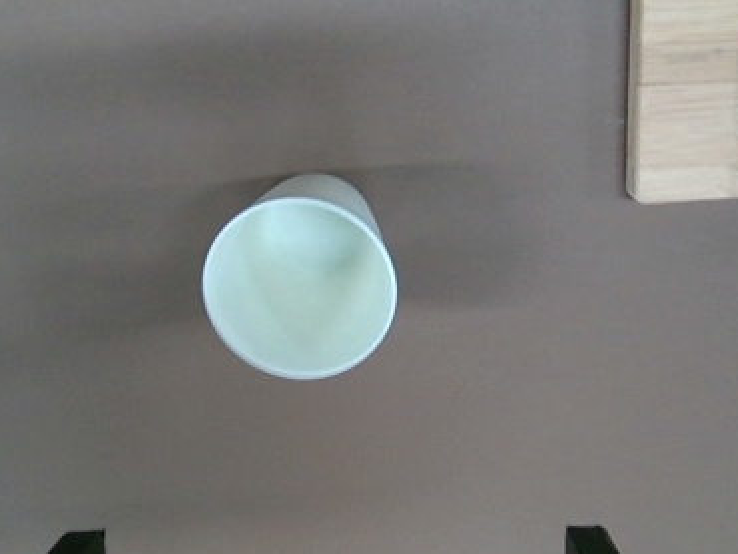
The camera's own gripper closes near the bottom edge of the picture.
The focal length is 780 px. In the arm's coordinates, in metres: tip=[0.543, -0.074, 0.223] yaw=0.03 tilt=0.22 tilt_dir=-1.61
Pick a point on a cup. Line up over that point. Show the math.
Cup: at (295, 275)
Going straight down, the gripper lands at: (364, 258)
Error right in the image ≈ -0.034 m
Error up in the image ≈ -0.018 m
Image right, in the arm's axes = (cos(yaw), sin(yaw)) = (cos(0.03), sin(0.03)) = (1.000, 0.030)
Image up, in the arm's axes = (-sin(yaw), cos(yaw)) = (-0.030, 1.000)
Move = error right * image right + error up * image up = -0.034 * (1.000, 0.030) + (-0.018) * (-0.030, 1.000) = (-0.033, -0.019) m
New position = tip + move = (0.543, -0.074) + (-0.033, -0.019) = (0.510, -0.093) m
Distance to move = sqrt((-0.033)^2 + (-0.019)^2) = 0.038 m
Lined up before moving (within 0.02 m)? 0.038 >= 0.02, so no
